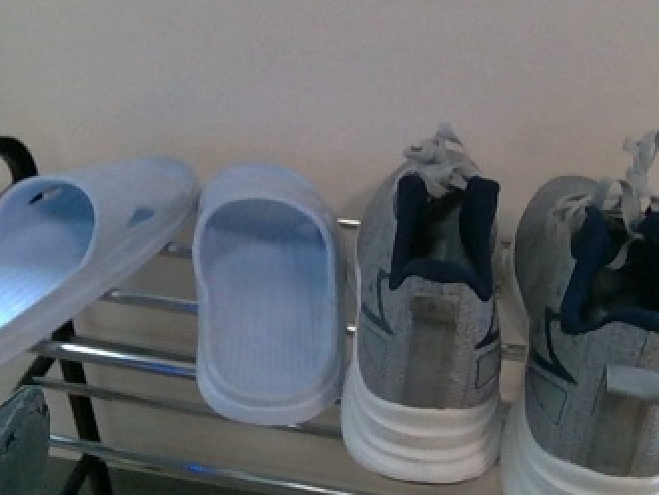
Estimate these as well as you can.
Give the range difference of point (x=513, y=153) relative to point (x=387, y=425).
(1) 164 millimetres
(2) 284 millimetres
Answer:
1
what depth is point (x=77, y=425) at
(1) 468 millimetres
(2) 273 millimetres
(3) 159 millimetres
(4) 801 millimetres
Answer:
4
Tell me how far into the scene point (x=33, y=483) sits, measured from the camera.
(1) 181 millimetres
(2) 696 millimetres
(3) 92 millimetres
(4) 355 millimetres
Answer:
3
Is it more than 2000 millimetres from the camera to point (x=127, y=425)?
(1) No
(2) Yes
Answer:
1
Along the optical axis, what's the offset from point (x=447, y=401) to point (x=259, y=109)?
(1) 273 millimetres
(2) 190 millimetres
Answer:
2
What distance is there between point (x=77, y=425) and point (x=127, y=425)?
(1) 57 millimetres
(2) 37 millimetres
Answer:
1
